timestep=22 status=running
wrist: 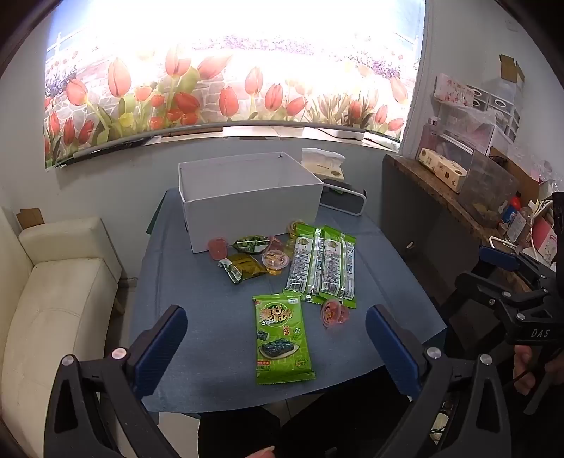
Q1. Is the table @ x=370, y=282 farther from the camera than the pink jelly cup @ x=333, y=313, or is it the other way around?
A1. table

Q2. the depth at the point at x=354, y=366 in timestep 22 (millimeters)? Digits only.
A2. 274

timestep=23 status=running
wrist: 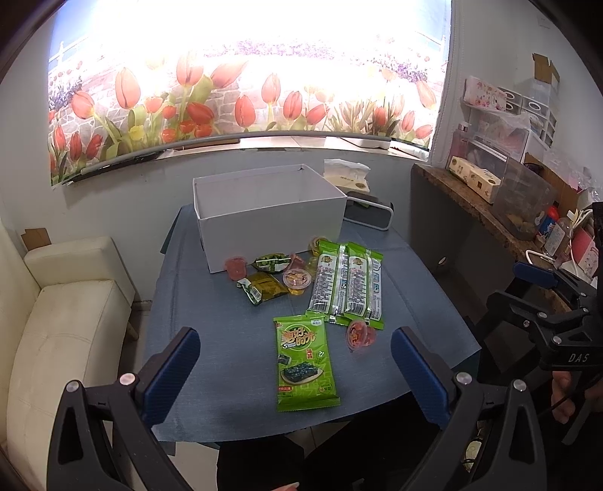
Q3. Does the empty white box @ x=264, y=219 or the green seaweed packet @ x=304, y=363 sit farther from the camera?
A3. empty white box

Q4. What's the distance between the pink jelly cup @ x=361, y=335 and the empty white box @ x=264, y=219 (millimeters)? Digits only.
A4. 247

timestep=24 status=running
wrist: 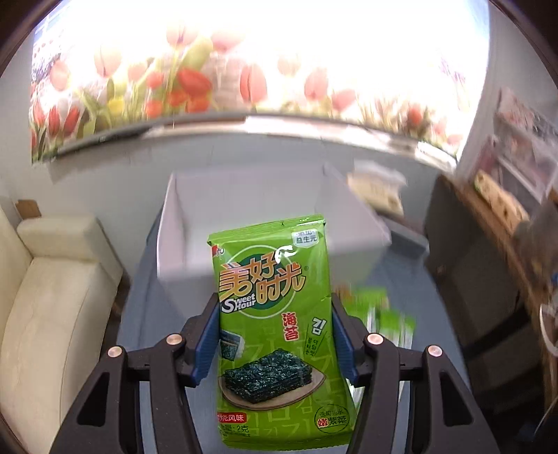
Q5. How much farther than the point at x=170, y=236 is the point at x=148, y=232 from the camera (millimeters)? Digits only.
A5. 410

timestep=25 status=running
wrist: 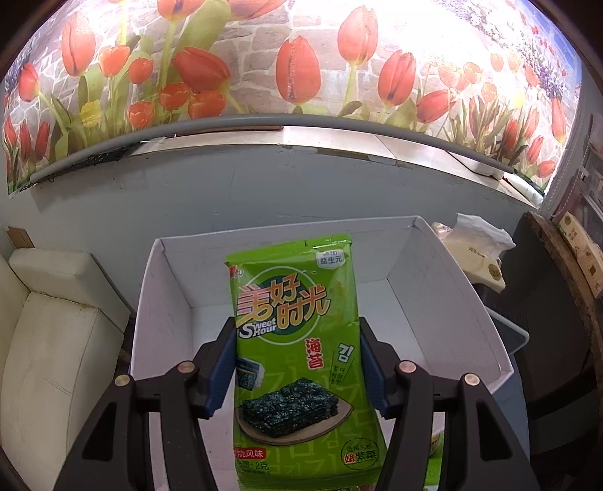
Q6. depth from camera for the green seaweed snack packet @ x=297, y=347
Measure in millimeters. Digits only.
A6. 103

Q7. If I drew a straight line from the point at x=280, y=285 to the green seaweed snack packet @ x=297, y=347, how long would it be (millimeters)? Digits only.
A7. 30

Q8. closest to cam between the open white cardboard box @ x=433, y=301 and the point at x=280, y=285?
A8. point at x=280, y=285

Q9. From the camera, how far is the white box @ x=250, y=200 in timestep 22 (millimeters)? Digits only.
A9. 395

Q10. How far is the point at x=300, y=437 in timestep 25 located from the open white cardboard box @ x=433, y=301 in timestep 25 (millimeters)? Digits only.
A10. 220

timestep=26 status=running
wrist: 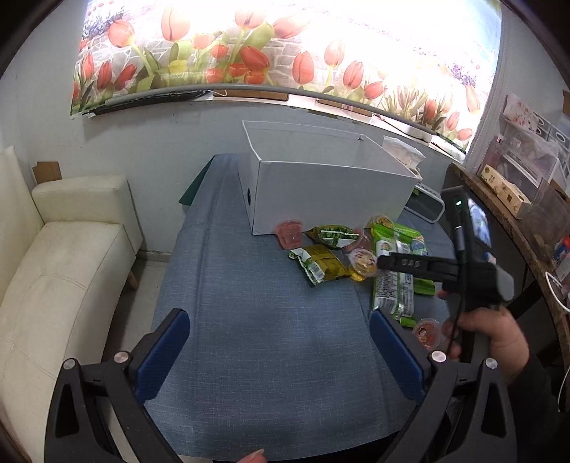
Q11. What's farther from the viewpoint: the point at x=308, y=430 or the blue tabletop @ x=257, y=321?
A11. blue tabletop @ x=257, y=321

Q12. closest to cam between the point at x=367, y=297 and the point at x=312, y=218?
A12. point at x=367, y=297

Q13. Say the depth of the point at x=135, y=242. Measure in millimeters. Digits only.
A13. 781

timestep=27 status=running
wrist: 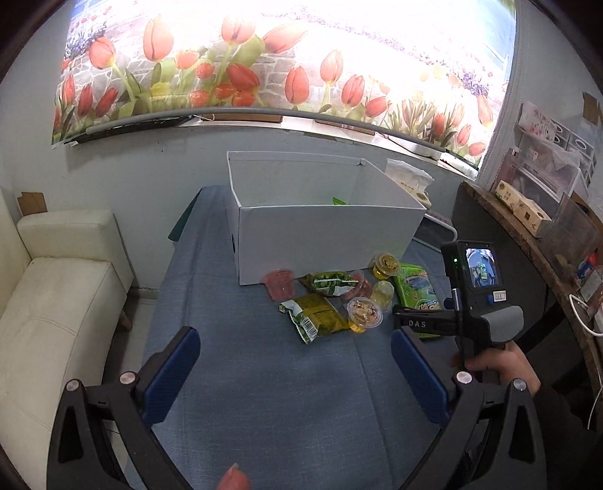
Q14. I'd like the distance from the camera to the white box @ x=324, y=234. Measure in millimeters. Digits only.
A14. 290

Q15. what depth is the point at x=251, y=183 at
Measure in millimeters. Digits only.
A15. 417

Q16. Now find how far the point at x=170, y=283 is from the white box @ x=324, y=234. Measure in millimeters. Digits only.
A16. 222

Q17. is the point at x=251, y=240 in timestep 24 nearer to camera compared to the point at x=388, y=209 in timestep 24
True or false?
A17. true

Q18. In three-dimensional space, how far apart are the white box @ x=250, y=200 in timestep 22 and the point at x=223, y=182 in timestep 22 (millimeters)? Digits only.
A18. 205

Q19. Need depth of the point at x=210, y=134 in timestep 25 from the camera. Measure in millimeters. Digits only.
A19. 351

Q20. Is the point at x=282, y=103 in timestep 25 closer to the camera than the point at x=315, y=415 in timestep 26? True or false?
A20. false

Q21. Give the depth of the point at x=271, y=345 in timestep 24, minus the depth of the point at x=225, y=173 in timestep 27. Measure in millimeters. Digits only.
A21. -494

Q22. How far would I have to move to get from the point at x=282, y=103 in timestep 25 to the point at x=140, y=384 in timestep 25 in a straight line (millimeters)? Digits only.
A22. 332

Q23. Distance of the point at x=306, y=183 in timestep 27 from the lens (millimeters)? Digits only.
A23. 453

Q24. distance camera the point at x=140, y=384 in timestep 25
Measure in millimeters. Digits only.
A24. 66

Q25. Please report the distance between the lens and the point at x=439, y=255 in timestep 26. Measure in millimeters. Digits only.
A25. 370

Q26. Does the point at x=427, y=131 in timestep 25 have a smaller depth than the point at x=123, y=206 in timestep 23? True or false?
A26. true

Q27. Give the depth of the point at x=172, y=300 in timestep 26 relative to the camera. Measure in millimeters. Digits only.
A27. 233

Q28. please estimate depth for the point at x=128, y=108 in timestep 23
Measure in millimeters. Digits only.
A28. 419

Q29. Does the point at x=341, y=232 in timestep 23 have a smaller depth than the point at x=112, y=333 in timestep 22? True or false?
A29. true

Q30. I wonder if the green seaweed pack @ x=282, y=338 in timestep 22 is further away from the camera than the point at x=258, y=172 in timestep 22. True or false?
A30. false

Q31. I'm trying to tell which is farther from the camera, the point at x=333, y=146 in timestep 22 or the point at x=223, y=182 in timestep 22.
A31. point at x=333, y=146 in timestep 22

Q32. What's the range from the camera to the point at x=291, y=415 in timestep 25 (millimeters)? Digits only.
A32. 87

